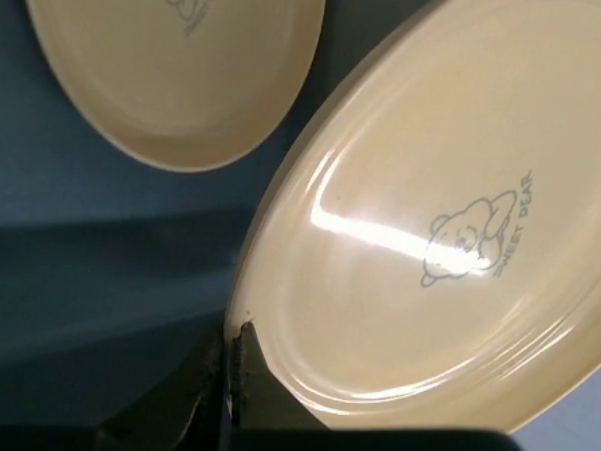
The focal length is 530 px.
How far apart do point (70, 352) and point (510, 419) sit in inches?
9.27

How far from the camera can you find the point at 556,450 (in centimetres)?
59.6

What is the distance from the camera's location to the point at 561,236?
211mm

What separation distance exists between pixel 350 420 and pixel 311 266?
0.08 meters

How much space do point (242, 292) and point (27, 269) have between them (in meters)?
0.19

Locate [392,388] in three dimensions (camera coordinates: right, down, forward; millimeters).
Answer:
(36, 64, 206)

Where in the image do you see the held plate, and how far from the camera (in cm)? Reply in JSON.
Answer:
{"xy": [466, 210], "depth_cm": 17.4}

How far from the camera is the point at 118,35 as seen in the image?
26.3 cm

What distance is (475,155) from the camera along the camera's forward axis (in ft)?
0.53

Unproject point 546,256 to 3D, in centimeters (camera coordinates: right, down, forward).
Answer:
(9.6, 1.2, 21.3)

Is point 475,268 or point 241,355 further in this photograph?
point 475,268

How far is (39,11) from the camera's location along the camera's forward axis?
0.741ft

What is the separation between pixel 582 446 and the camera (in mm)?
581

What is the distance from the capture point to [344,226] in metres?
0.15

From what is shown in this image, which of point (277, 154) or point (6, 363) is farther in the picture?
point (277, 154)

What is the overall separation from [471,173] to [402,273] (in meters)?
0.04

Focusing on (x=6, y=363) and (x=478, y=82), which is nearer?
(x=478, y=82)

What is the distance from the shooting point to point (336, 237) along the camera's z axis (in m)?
0.15
